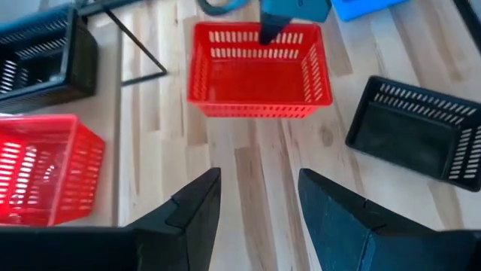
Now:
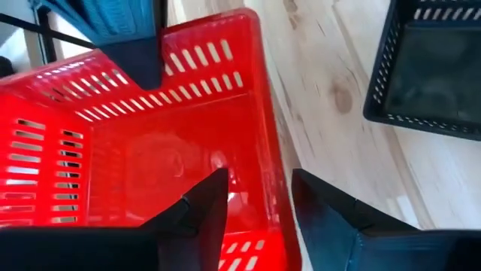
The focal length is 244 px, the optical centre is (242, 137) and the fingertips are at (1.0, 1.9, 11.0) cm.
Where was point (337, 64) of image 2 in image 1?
[326, 114]
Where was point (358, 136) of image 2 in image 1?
[334, 163]
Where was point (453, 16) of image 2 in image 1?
[394, 103]
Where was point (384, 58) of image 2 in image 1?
[359, 115]
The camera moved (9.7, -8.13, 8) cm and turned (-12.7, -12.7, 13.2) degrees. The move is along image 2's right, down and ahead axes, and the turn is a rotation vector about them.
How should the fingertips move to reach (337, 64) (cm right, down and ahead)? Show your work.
In image 1: (326, 114)
Lens distortion: small
With the camera's turn undone = (326, 114) rotated by (12.7, 12.7, -13.2) degrees = (384, 22)
Disparity in x = 384 - 337 = 47 px
Pixels from centre = 384 - 242 = 142 px
Depth = (focal length · move right - pixels from centre · move ahead) / disparity = (244 · 9.7 - 142 · 8) / 47 = (2366.8 - 1136) / 47 = 1230.8 / 47 = 26.2 cm
Right of the camera = (x - centre x) · depth / focal length = (337 - 242) · 26.2 / 244 = 10.2 cm
Down from the camera = (y - centre y) · depth / focal length = (64 - 137) · 26.2 / 244 = -7.8 cm
From the fingertips = (right, down, depth) - fingertips = (10.2, -7.8, 26.2) - (1.0, 1.9, 11.0) = (9.2, -9.7, 15.2) cm
If I closed now, would that point be between the fingertips? no
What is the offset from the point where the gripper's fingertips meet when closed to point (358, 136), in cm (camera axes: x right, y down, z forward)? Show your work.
In image 1: (334, 163)
Lens distortion: small
With the camera's turn undone = (334, 163) rotated by (12.7, 12.7, -13.2) degrees = (401, 77)
Disparity in y = 77 - 136 = -59 px
Pixels from centre = 77 - 137 = -60 px
Depth = (focal length · move down - pixels from centre · move ahead) / disparity = (244 · (-8.13) - (-60) · 8) / (-59) = (-1983.72 - (-480)) / (-59) = -1503.72 / (-59) = 25.5 cm
Right of the camera = (x - centre x) · depth / focal length = (358 - 242) · 25.5 / 244 = 12.1 cm
Down from the camera = (y - centre y) · depth / focal length = (136 - 137) · 25.5 / 244 = -0.1 cm
From the fingertips = (right, down, depth) - fingertips = (12.1, -0.1, 25.5) - (1.0, 1.9, 11.0) = (11.1, -2.0, 14.5) cm
If I closed now, would that point be between the fingertips? no
